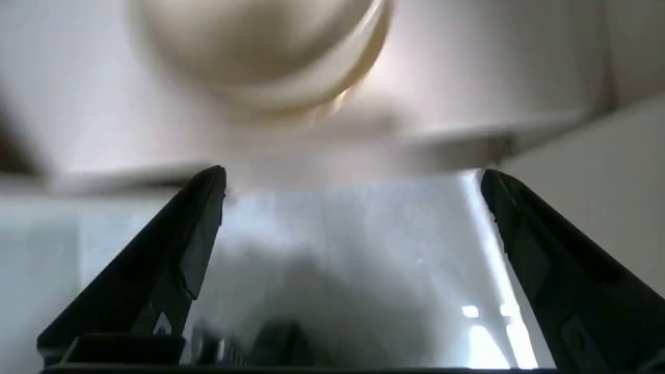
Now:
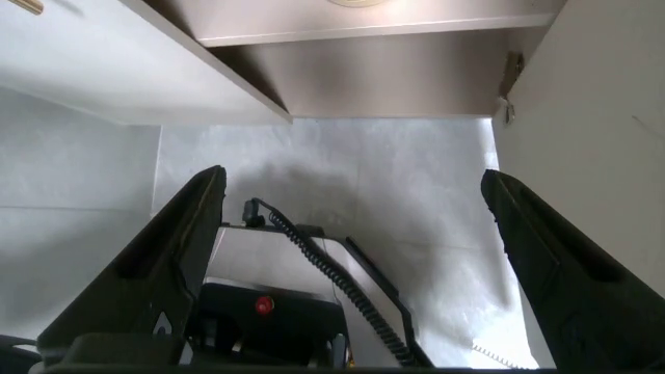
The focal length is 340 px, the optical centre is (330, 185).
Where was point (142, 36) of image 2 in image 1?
out of view
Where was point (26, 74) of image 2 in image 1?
out of view
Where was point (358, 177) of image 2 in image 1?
[327, 245]
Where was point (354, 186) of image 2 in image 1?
[324, 256]
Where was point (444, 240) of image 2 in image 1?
[438, 307]
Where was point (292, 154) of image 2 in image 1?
[244, 227]
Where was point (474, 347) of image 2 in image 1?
out of view
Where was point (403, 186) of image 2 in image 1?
[381, 249]
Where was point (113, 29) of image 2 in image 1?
out of view
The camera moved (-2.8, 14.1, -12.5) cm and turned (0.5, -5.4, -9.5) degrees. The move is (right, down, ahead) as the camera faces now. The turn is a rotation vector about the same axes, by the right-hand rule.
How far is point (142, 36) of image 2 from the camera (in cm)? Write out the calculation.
Same point in image 1: out of view, so can't triangulate
Depth by eye ≈ 37.4 cm
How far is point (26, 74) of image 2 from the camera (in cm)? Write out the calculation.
Same point in image 1: out of view, so can't triangulate
Depth by eye ≈ 52.0 cm
